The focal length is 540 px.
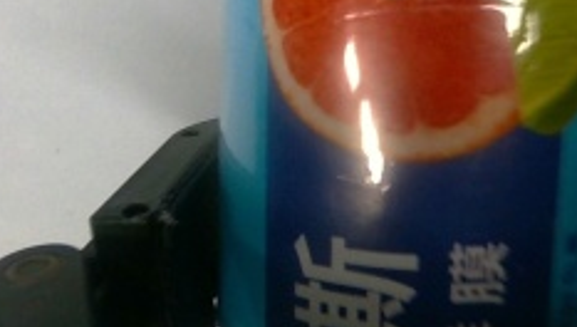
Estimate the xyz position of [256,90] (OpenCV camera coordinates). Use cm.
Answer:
(-0.3, -0.8, 6.1)

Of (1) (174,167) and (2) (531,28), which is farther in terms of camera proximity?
(1) (174,167)

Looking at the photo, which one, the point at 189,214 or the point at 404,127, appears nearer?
the point at 404,127

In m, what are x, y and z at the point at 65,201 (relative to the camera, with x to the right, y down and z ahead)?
(-0.049, 0.008, 0.130)

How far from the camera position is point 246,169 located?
0.217ft

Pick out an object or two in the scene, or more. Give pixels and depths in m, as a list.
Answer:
- roll (412, 80): 0.053 m

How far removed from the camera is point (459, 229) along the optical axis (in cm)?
5.5

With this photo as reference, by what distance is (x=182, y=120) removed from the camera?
0.122m

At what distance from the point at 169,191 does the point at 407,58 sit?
0.038 m

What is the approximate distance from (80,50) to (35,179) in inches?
1.23

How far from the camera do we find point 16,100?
127 mm

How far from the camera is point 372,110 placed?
2.15 inches

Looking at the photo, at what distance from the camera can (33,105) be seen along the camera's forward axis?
12.7cm

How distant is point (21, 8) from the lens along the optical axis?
123 mm

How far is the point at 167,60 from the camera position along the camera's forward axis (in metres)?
0.119

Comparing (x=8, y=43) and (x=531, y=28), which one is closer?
(x=531, y=28)

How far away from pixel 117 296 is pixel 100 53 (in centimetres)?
6.6

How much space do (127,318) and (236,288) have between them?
15mm
